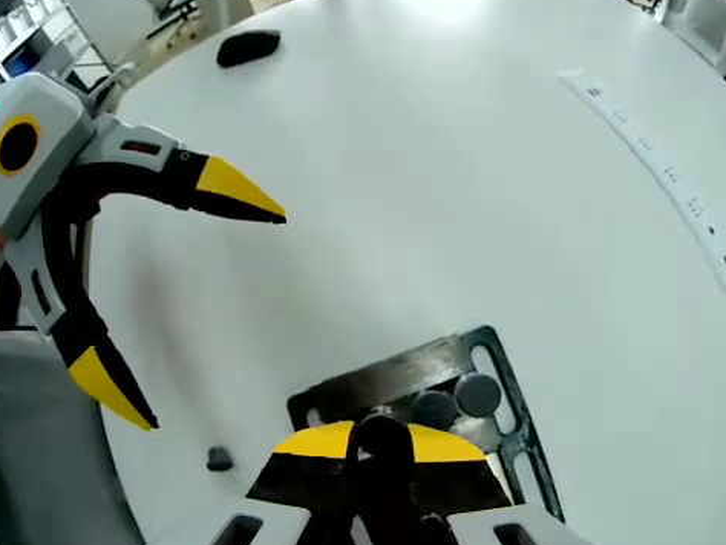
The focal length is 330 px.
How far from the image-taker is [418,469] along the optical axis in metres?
0.074

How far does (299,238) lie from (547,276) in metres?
0.178

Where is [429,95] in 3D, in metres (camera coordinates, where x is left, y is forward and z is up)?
(-0.062, 0.273, 0.169)

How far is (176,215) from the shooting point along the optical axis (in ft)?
0.865

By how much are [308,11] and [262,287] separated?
18.37 inches

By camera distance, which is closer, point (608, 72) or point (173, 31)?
point (608, 72)

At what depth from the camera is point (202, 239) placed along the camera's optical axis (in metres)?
0.248

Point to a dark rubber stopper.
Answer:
[380,434]

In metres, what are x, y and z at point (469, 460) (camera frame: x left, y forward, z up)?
(-0.029, 0.075, -0.052)

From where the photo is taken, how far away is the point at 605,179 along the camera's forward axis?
216 mm

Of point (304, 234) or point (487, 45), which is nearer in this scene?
point (304, 234)

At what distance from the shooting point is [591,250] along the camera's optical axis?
0.197m

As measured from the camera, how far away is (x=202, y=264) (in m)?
0.239

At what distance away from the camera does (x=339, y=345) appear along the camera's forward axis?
200mm

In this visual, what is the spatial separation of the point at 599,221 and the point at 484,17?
0.350 m

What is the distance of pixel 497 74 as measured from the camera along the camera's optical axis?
10.95 inches

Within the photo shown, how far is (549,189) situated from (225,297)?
261mm
